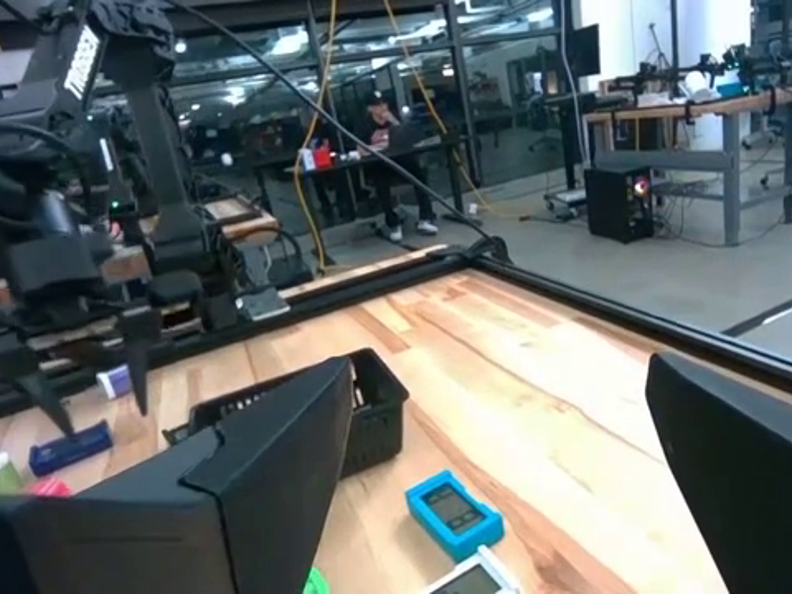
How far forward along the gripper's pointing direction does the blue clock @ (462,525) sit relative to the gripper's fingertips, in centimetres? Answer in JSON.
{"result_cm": 15.6}

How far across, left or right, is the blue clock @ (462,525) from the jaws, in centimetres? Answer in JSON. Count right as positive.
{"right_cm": -1.1}

